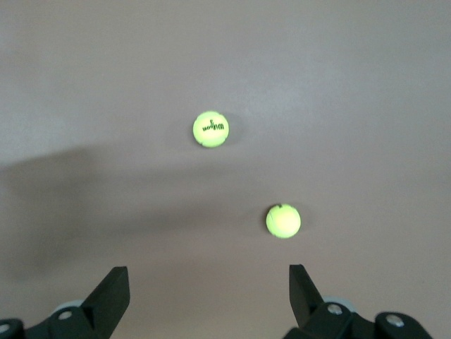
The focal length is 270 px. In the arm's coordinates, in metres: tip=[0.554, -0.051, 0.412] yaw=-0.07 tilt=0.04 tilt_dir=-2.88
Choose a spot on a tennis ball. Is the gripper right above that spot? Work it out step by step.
Tennis ball: at (210, 127)
Spot straight below the gripper: (226, 173)
Error right in the image ≈ -0.028 m
Error up in the image ≈ 0.095 m
Image right, in the arm's axes = (cos(yaw), sin(yaw)) = (cos(-0.07), sin(-0.07)) = (0.998, -0.070)
Image up, in the arm's axes = (-sin(yaw), cos(yaw)) = (0.070, 0.998)
Move = error right × image right + error up × image up = -0.028 × (0.998, -0.070) + 0.095 × (0.070, 0.998) = (-0.021, 0.097) m
Target = tip + move = (0.554, -0.051) + (-0.021, 0.097) = (0.533, 0.046) m
Distance to move = √((-0.021)² + 0.097²) = 0.099 m
Lined up (within 0.02 m)? 0.099 ≥ 0.02, so no
